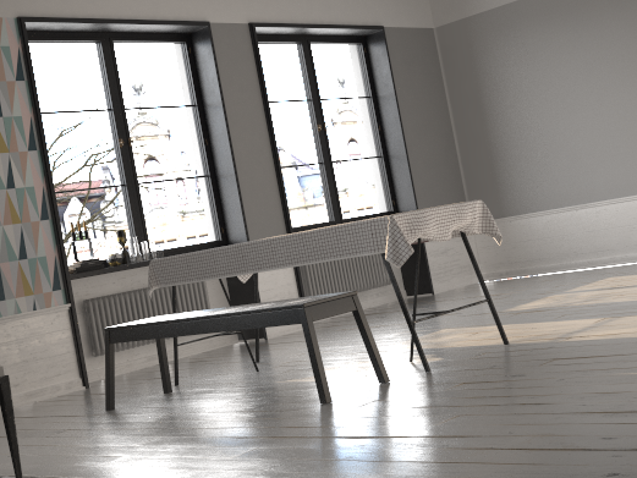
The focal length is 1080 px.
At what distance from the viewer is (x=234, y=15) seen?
8.98 meters

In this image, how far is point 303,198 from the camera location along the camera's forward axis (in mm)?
55331

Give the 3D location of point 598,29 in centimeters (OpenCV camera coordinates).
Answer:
(253, -190, 996)

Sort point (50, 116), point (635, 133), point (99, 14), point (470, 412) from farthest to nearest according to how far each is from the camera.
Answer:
point (50, 116) → point (635, 133) → point (99, 14) → point (470, 412)

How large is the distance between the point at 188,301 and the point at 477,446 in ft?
17.0

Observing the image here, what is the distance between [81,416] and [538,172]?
5.96m

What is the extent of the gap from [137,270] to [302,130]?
1893 inches

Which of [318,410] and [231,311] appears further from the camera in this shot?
[231,311]

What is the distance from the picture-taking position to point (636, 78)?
9.79 meters

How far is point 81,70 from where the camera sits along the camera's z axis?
46.0 meters

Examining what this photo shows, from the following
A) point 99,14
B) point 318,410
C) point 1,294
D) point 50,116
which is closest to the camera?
point 318,410

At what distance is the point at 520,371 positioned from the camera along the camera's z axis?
16.0 ft

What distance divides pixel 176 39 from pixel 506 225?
156 inches

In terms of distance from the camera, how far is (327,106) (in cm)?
5763

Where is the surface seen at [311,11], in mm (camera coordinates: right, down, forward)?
(-68, -2051, 9724)

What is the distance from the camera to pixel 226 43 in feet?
29.1

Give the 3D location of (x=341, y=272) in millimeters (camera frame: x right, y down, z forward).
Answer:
(205, 296, 9821)

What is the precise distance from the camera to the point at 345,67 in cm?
5921

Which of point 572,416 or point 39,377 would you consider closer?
point 572,416

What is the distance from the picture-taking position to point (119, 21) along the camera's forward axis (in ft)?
26.3

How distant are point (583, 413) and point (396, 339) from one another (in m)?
3.38

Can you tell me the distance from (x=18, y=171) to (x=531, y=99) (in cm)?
528

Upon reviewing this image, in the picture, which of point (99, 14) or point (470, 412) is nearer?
point (470, 412)
